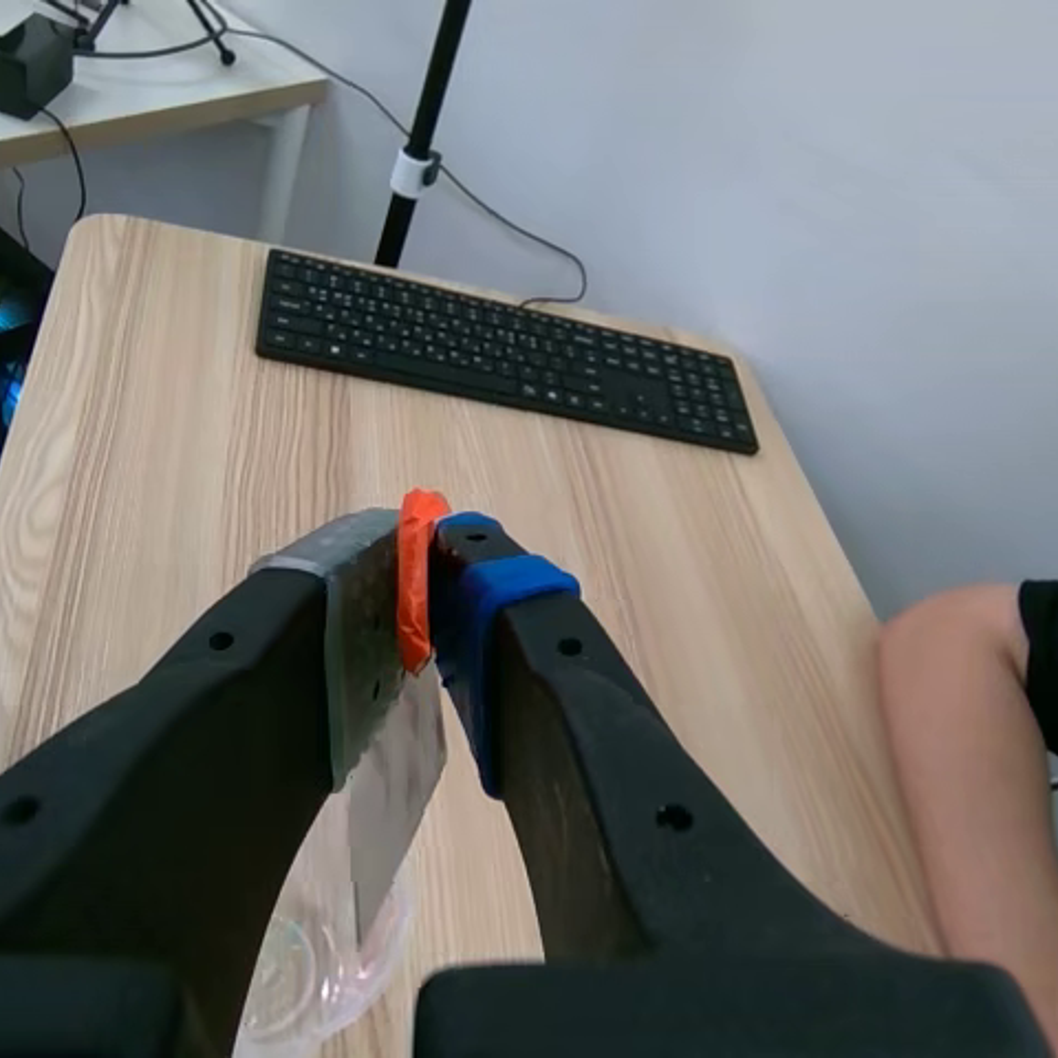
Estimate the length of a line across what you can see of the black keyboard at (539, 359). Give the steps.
True span ≈ 40.8 cm
Edge pixels: (263, 302), (746, 403)
Apparent span = sqrt((746 - 263)^2 + (403 - 302)^2) = 493 px
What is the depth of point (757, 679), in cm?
56.1
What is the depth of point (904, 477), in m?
0.790
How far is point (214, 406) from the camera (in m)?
0.560
